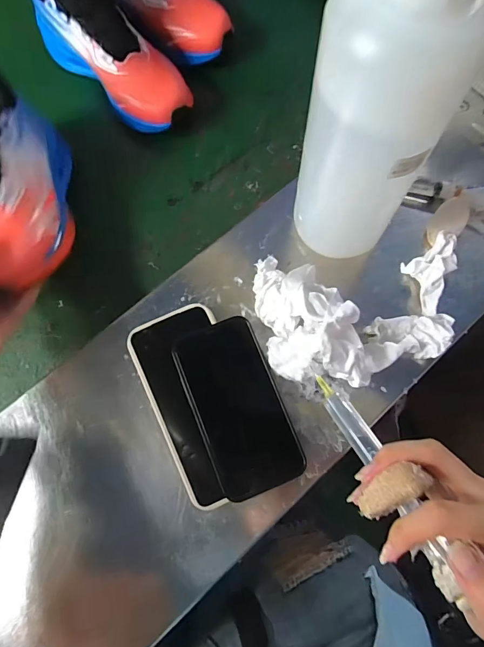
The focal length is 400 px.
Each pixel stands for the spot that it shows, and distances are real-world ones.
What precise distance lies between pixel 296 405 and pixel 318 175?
0.197 meters

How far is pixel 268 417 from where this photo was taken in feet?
1.106

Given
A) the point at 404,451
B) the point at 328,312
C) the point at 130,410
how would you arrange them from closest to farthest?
the point at 404,451 < the point at 328,312 < the point at 130,410

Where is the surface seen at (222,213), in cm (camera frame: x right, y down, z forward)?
(-2.0, -12.3, 45.7)

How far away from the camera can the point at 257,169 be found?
0.474m

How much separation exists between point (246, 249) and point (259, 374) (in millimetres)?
135

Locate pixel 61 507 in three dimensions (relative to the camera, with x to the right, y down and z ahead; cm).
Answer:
(-15.2, 15.7, 34.2)

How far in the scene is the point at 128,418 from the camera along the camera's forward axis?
363mm

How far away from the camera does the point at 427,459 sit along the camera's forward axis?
0.225 meters

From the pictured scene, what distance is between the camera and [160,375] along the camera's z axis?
354 mm

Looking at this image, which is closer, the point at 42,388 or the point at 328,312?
the point at 328,312

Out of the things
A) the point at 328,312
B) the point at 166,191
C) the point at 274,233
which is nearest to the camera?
the point at 328,312

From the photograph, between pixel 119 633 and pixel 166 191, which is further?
pixel 166 191

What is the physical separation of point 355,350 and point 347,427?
89mm

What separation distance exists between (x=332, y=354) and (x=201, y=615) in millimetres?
337

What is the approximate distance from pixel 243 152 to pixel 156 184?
109 mm

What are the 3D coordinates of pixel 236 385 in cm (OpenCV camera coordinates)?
(-0.3, 5.5, 34.6)

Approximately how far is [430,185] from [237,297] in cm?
23.6

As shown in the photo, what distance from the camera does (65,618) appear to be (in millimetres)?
337

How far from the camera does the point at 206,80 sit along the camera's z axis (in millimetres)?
539

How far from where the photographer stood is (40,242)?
383 millimetres

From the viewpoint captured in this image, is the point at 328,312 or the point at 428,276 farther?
the point at 428,276

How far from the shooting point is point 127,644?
352 mm
